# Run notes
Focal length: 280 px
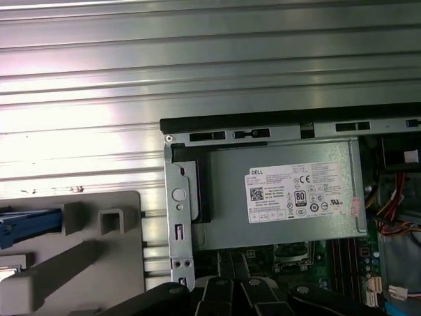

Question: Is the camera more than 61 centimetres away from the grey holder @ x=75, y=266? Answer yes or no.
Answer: no

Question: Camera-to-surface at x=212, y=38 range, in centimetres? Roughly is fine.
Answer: Depth: 39 centimetres.

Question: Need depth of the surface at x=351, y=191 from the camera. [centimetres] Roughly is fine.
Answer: It's 21 centimetres away.

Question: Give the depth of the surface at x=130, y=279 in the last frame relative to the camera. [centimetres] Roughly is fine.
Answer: The depth is 36 centimetres.

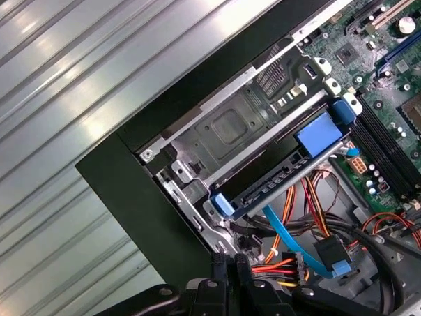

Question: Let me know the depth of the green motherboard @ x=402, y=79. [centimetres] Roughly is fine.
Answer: It's roughly 33 centimetres from the lens.

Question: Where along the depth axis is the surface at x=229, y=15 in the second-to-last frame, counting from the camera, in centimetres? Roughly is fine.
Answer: Roughly 39 centimetres from the viewpoint.

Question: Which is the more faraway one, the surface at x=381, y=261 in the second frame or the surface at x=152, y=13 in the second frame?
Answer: The surface at x=152, y=13 in the second frame is more distant.

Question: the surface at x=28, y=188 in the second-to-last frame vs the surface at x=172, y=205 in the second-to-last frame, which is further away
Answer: The surface at x=28, y=188 in the second-to-last frame sits farther back.

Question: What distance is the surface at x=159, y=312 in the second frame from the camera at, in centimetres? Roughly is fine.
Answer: That's 9 centimetres.

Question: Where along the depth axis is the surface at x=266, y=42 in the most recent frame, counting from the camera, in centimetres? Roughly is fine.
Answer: Its depth is about 18 centimetres.

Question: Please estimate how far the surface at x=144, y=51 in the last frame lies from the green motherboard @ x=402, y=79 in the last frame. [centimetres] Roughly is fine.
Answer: Estimated: 33 centimetres.

